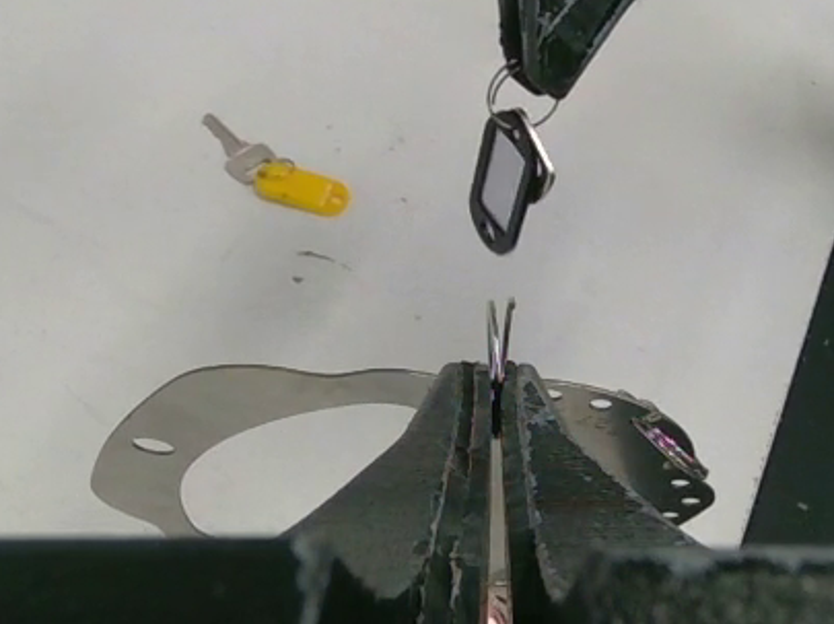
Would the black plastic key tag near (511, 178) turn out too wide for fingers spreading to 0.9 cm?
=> yes
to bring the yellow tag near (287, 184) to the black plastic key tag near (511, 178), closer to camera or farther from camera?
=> closer
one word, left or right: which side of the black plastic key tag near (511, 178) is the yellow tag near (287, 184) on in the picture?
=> left
